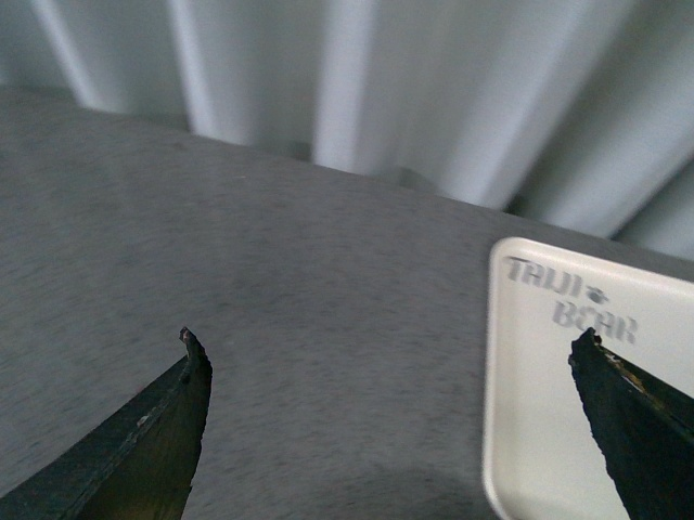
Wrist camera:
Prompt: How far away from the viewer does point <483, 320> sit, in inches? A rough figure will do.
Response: It's roughly 16 in from the lens.

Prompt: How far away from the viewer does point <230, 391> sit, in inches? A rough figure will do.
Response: It's roughly 13 in from the lens.

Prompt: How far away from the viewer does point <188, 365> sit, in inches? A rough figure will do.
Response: It's roughly 3 in from the lens.

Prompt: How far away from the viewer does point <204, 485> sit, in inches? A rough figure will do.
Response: It's roughly 11 in from the lens.

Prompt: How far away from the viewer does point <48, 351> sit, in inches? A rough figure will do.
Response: It's roughly 13 in from the lens.

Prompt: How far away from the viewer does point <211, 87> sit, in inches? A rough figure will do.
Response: It's roughly 17 in from the lens.

